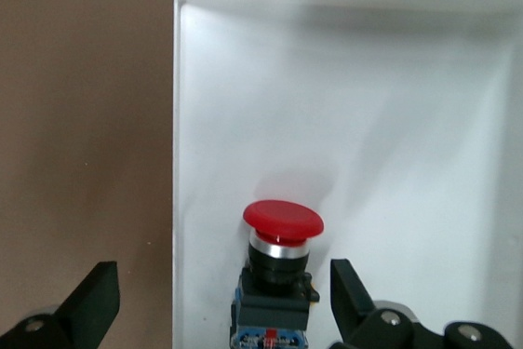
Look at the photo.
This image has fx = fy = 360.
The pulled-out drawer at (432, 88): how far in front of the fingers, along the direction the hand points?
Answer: 36mm
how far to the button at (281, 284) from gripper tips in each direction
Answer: right by 27mm / down by 12mm / forward by 6mm
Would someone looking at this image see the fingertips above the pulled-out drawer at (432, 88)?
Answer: no
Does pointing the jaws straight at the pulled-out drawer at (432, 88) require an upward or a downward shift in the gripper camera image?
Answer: up
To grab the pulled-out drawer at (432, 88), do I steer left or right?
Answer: right
